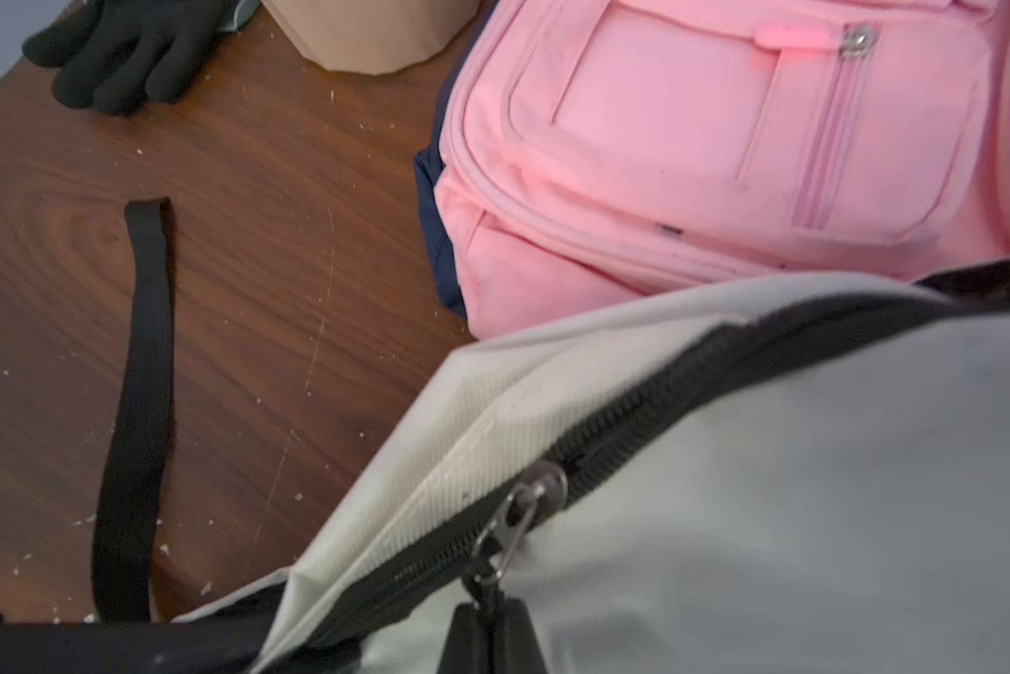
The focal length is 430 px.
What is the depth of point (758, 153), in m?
0.17
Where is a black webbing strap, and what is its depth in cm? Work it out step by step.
Position in the image: (136, 409)
Opposite edges: (118, 408), (174, 413)
Span in pixels = √((174 − 118)² + (413 − 408)²) = 56 px
Physical span ≈ 3.5 cm
Distance = focal length × physical span ÷ span in pixels = 430 × 3.5 ÷ 56 = 26.9 cm
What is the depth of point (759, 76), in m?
0.18
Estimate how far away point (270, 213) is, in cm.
28.8
